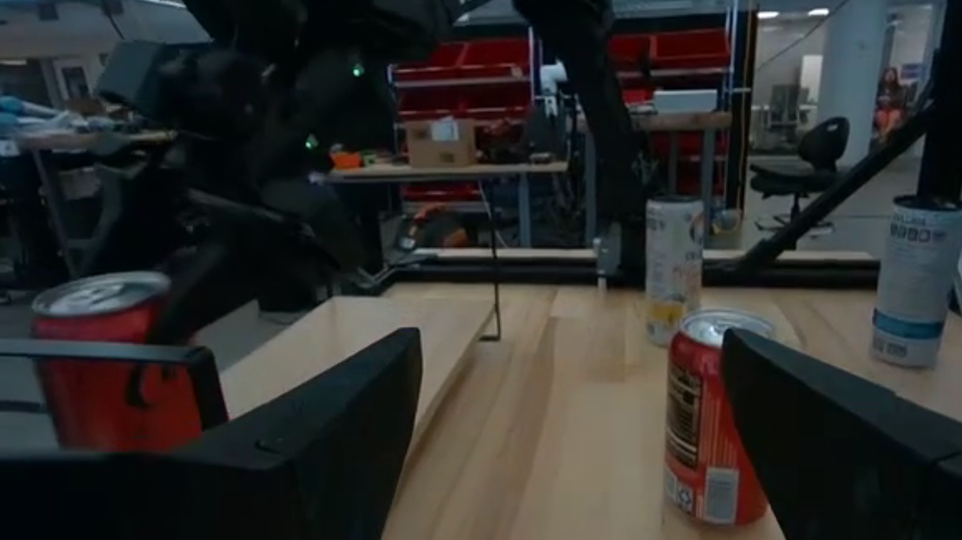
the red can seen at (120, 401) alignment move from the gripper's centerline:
Left: 21.3 cm, down: 9.6 cm.
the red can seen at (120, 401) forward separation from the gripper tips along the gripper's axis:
12.4 cm.
